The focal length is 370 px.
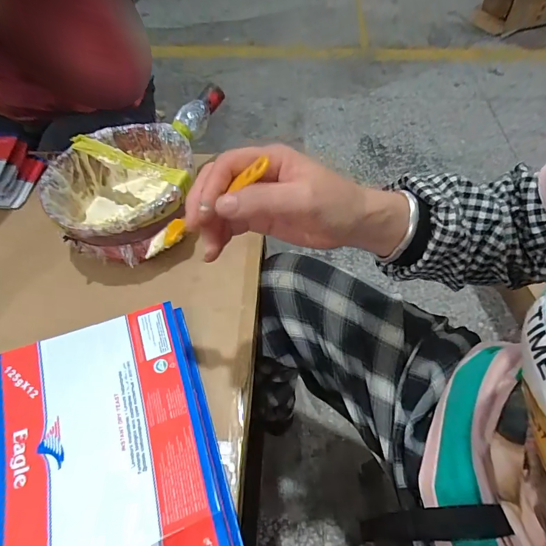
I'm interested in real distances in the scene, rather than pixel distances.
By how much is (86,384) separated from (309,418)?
782 mm

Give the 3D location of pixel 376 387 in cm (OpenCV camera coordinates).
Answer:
(12.4, 13.7, 44.8)

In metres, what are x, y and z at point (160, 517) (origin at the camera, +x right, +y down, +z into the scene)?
(-0.100, 0.217, 0.332)

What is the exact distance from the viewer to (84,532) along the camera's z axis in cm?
33.4

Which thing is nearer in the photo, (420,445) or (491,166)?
(420,445)

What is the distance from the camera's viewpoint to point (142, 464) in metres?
0.361

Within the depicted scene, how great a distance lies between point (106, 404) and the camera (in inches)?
15.68

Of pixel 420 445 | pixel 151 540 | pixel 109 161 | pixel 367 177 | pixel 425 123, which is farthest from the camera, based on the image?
pixel 425 123

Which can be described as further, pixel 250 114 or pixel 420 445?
pixel 250 114

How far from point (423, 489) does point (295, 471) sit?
75.0cm

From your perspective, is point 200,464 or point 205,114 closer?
point 200,464

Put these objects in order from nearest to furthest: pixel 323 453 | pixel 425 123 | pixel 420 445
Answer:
pixel 420 445, pixel 323 453, pixel 425 123

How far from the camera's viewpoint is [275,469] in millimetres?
1003

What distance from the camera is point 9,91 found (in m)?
0.748

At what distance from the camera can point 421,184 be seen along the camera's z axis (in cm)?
30.3

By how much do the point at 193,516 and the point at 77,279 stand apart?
0.341m

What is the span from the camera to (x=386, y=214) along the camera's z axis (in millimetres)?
280

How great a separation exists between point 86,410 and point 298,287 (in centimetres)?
28.1

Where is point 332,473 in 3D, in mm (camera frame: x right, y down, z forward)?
(161, 539, 1004)

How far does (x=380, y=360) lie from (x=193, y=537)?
270mm

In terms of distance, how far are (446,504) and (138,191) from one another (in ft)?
1.760

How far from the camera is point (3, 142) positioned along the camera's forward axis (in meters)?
0.605

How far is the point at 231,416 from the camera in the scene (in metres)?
0.399
